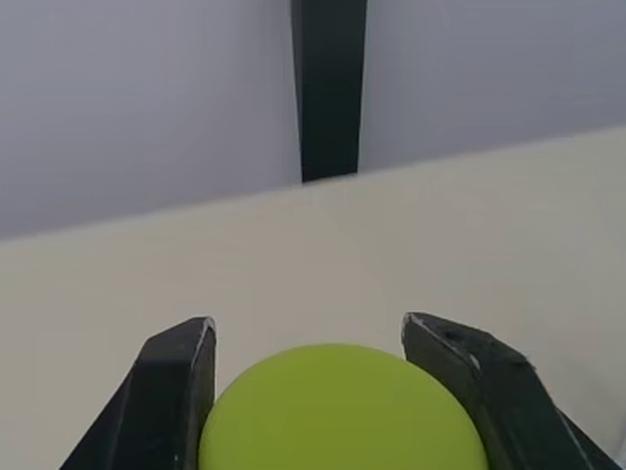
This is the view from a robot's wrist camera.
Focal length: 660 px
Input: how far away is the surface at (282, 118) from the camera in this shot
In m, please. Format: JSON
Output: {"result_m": 0.726}
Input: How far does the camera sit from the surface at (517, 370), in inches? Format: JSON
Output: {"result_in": 3.0}
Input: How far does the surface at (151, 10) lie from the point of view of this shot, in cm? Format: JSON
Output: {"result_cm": 61.1}
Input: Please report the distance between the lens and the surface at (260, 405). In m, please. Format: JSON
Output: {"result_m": 0.072}
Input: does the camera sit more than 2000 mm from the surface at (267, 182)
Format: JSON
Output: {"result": false}
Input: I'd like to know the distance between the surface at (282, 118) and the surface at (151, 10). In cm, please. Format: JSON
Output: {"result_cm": 18.2}
